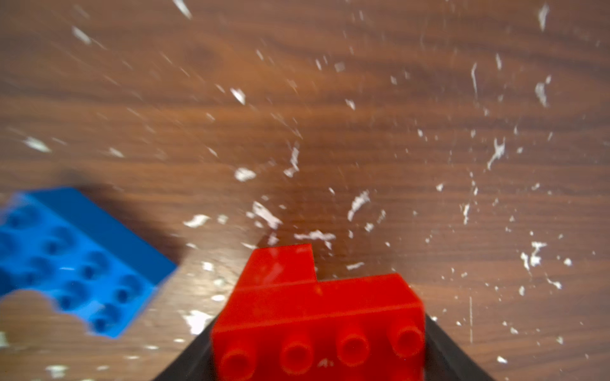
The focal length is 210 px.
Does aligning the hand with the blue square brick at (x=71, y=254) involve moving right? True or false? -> false
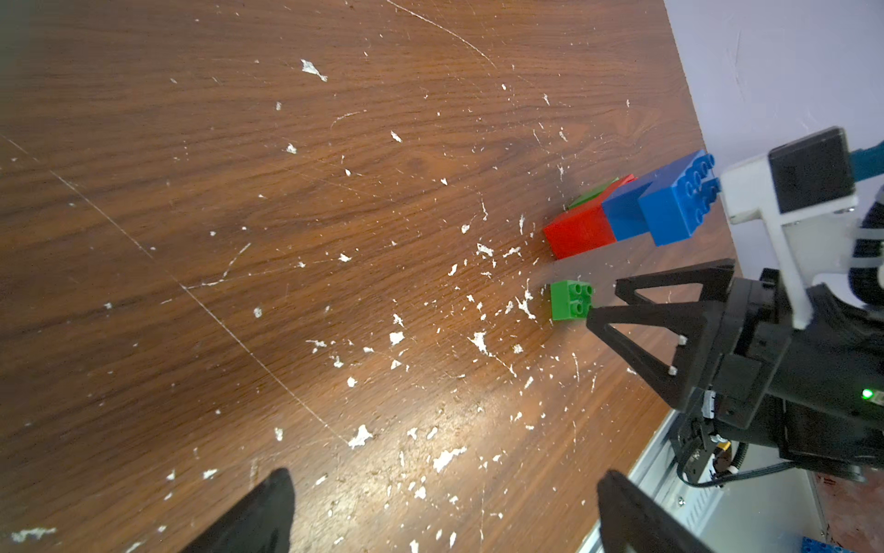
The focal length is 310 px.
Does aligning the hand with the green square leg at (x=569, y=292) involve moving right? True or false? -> true
